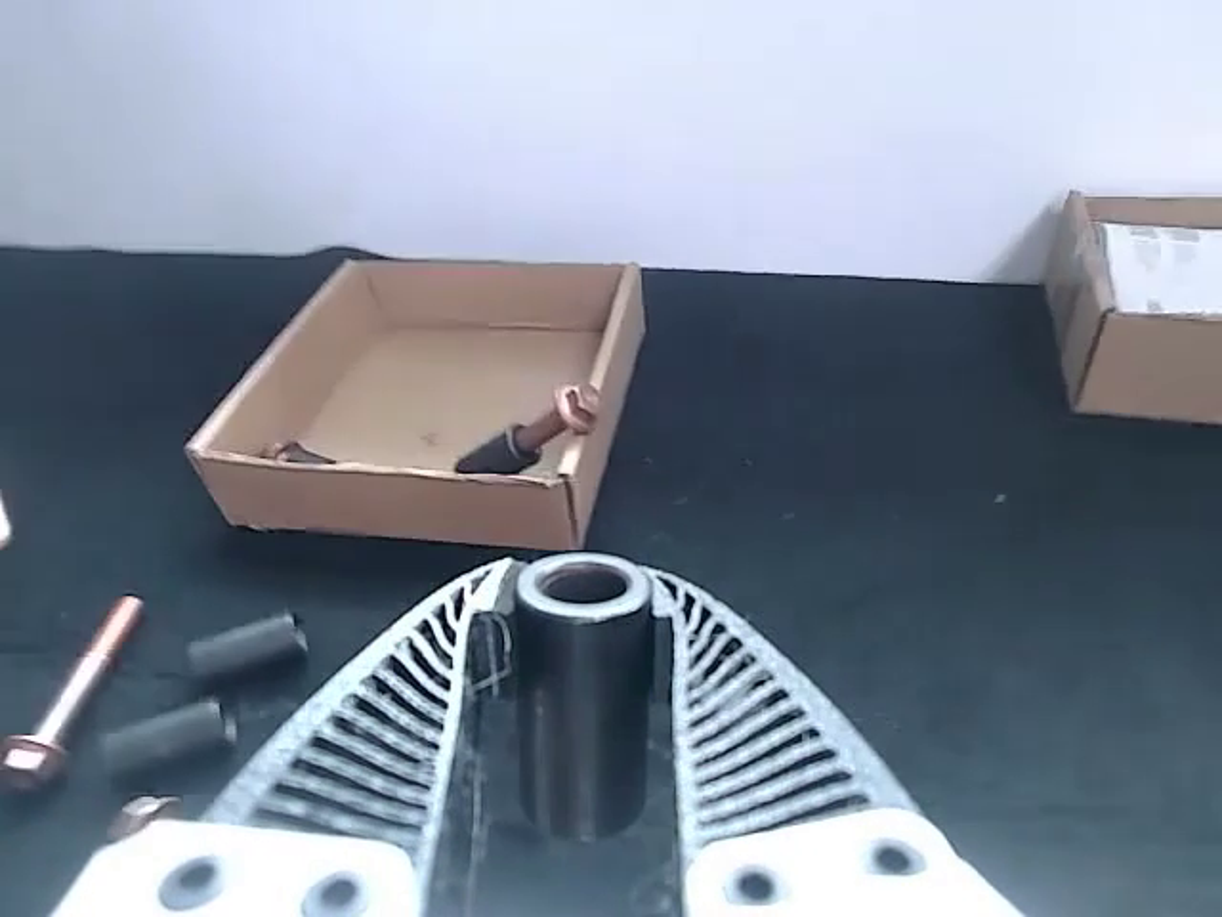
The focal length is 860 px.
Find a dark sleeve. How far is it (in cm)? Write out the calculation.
Location: (583, 709)
Edges: (585, 554), (585, 841)
Apparent size = 841 - 554 = 287 px
Real size ≈ 4.2 cm
Distance from the camera = focal length × real size / apparent size = 860 × 4.2 / 287 = 12.6 cm
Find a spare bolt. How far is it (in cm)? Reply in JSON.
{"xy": [77, 698], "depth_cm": 28.0}
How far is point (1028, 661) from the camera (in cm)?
27.6
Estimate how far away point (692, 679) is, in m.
0.105
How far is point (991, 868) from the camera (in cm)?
22.8
